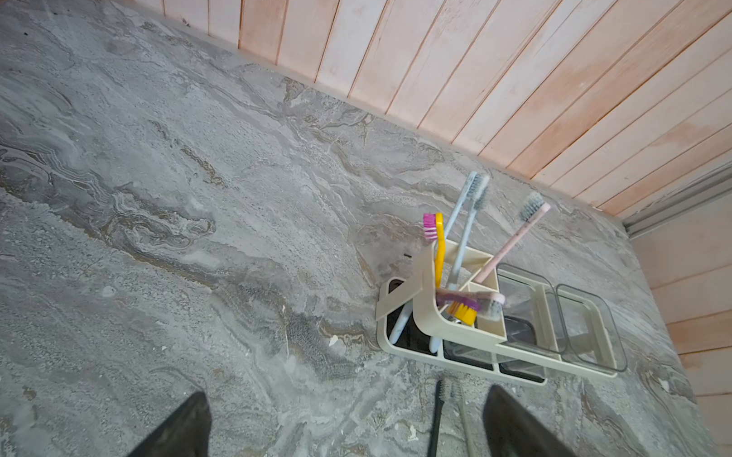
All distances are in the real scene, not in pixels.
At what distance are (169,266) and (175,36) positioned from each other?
34.2 cm

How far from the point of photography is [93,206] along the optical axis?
0.286 meters

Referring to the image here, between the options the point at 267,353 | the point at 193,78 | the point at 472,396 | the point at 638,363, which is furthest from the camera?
the point at 638,363

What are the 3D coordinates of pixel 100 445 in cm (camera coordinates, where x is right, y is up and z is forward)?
(-19.9, -15.2, 21.5)

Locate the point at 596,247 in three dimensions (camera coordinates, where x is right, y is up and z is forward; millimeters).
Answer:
(436, -34, 608)

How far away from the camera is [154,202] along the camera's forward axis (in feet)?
1.022

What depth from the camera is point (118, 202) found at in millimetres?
297

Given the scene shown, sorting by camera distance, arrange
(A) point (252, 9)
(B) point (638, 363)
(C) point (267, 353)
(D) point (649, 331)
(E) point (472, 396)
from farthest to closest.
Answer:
(D) point (649, 331) → (B) point (638, 363) → (A) point (252, 9) → (E) point (472, 396) → (C) point (267, 353)

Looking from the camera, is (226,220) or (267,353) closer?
(267,353)

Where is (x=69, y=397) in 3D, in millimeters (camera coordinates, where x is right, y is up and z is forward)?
(-228, -122, 219)

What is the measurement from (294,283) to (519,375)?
0.292 metres

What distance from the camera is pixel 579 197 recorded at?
690 millimetres

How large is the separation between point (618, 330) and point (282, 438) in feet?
1.787

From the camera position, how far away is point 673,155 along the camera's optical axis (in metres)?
0.594

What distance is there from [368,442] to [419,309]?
0.437ft

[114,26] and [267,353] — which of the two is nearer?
[267,353]

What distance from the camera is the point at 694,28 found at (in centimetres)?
43.9

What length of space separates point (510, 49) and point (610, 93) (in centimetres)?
18.4

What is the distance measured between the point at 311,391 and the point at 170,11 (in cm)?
56.3

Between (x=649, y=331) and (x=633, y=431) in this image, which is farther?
(x=649, y=331)

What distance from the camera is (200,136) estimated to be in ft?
1.213

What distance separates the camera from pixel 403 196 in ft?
1.520

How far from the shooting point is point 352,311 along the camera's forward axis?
346mm
